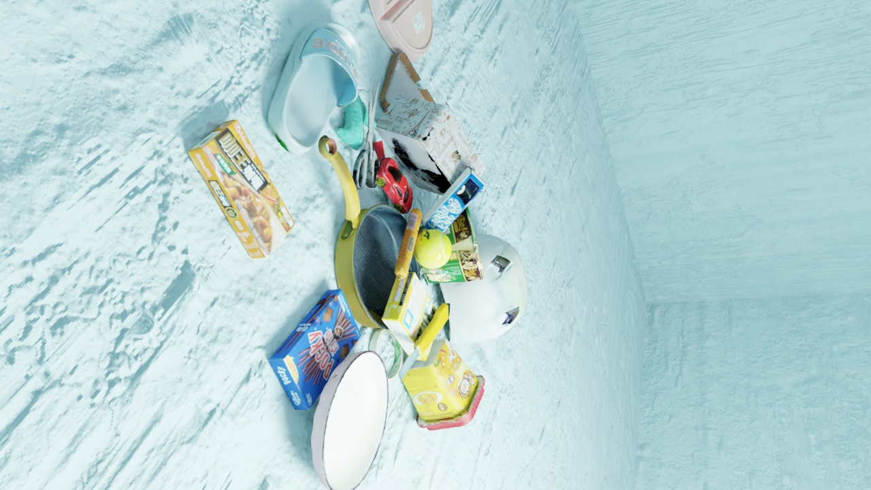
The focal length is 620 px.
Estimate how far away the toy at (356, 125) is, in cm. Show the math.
Opposite edges: (366, 104), (345, 144)
Real size ≈ 7.1 cm
Apparent size = √((366 − 345)² + (144 − 104)²) = 45 px
Distance from the camera = focal length × real size ÷ apparent size = 620 × 7.1 ÷ 45 = 97.8 cm
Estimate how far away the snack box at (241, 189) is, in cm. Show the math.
Opposite edges: (210, 132), (277, 245)
Real size ≈ 15.6 cm
Apparent size = √((277 − 210)² + (245 − 132)²) = 131 px
Distance from the camera = focal length × real size ÷ apparent size = 620 × 15.6 ÷ 131 = 73.8 cm
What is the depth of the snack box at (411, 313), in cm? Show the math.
Opposite edges: (413, 272), (409, 354)
Real size ≈ 13.1 cm
Apparent size = √((413 − 409)² + (354 − 272)²) = 82 px
Distance from the camera = focal length × real size ÷ apparent size = 620 × 13.1 ÷ 82 = 99.0 cm
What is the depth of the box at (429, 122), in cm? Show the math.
Opposite edges: (400, 52), (481, 178)
Real size ≈ 26.6 cm
Apparent size = √((481 − 400)² + (178 − 52)²) = 150 px
Distance from the camera = focal length × real size ÷ apparent size = 620 × 26.6 ÷ 150 = 109.9 cm
